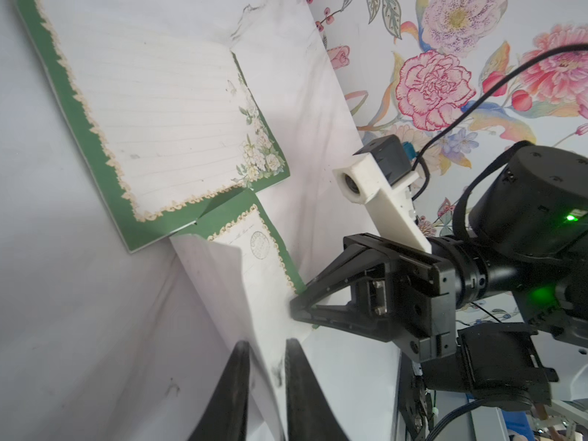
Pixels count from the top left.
Which is closer to where the photo was taken from, the point at [162, 105] or the point at [425, 271]?
Answer: the point at [162, 105]
In the actual world, the point at [425, 271] is how far from the point at [517, 338]?
Answer: 277 mm
Work out which of the point at [180, 104] and the point at [362, 265] is closer to the camera.
Answer: the point at [180, 104]
Quick check: how far is the point at [362, 265] from the point at [180, 104]?
Answer: 170 mm
Depth of the point at [517, 338] from the viewer?
Answer: 350 mm
does the point at [161, 79] exceed 200 mm in distance from the camera
(Y/N)
Answer: N
